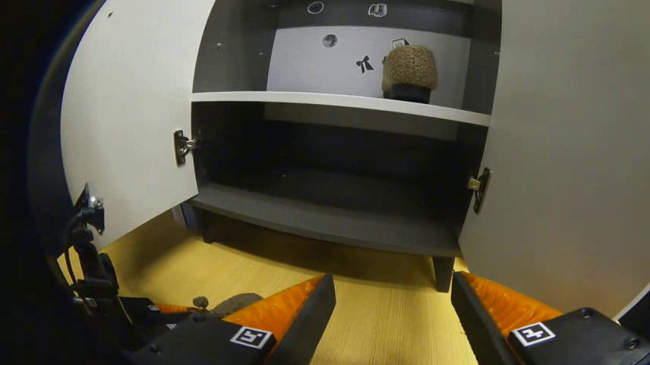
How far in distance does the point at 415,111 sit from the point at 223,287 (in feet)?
1.44

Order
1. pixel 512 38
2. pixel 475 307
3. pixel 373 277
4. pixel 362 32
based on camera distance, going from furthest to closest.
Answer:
pixel 362 32 > pixel 373 277 > pixel 512 38 > pixel 475 307

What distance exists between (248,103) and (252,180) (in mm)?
207

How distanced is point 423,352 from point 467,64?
24.84 inches

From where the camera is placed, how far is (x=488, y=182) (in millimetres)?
230

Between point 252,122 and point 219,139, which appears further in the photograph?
point 252,122

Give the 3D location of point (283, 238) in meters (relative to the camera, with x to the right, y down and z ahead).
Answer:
(-0.095, 0.138, 0.518)

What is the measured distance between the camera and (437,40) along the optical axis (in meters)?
0.42

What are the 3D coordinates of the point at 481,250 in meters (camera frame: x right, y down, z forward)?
(0.172, 0.094, 0.226)

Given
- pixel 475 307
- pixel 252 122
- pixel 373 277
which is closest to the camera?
pixel 475 307

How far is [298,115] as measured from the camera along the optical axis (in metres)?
0.59

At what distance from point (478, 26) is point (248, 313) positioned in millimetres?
597

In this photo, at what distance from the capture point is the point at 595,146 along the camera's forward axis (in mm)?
74

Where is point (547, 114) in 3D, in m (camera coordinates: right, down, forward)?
(0.171, -0.061, 0.124)

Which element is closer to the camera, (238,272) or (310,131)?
(238,272)

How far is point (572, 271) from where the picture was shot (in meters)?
0.08

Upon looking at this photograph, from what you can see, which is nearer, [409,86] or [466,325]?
[466,325]

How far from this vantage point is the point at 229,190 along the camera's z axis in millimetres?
454

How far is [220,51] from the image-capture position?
388 millimetres

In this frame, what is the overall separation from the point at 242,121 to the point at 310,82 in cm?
19.4

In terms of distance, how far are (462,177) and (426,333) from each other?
0.940 ft

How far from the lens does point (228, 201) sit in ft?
1.36

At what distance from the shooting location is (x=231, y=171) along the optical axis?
53.9 centimetres
